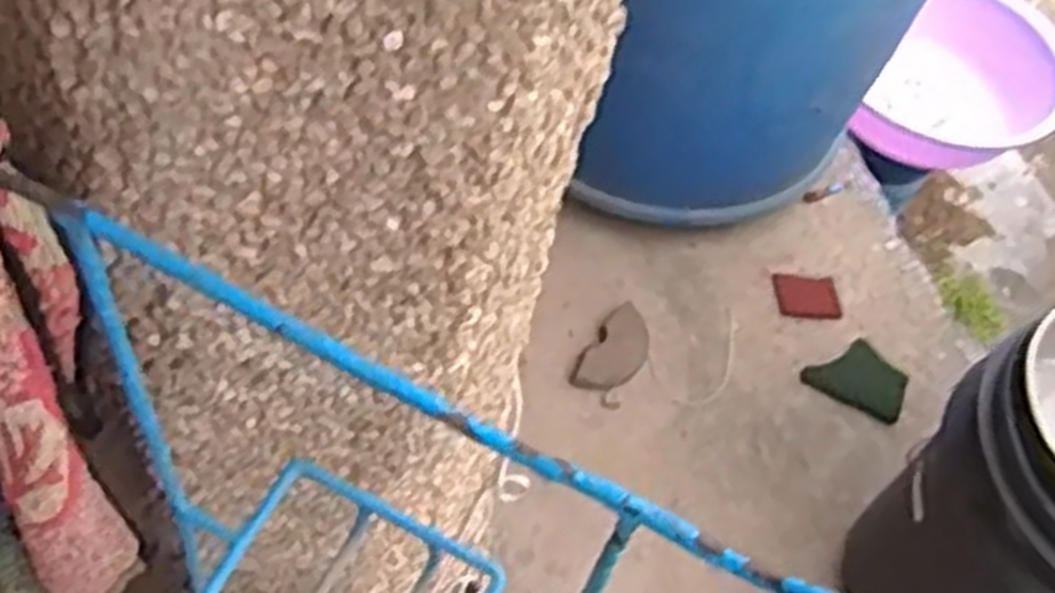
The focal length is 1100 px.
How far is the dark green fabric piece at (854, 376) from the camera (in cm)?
137.3
